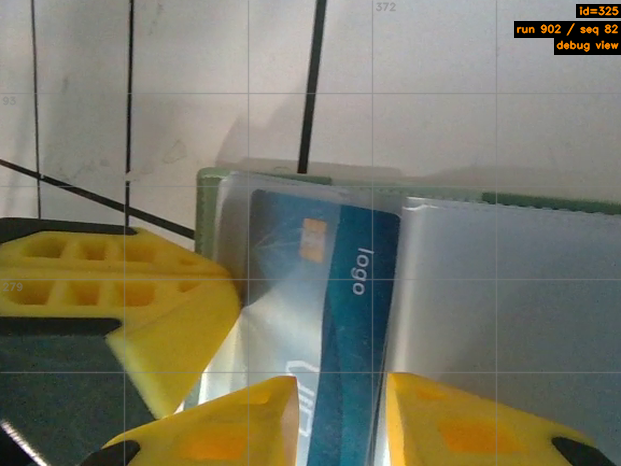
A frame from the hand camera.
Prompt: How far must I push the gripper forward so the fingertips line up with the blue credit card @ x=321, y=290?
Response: 27 mm

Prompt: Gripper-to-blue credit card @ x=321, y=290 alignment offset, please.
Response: left by 5 mm / up by 10 mm

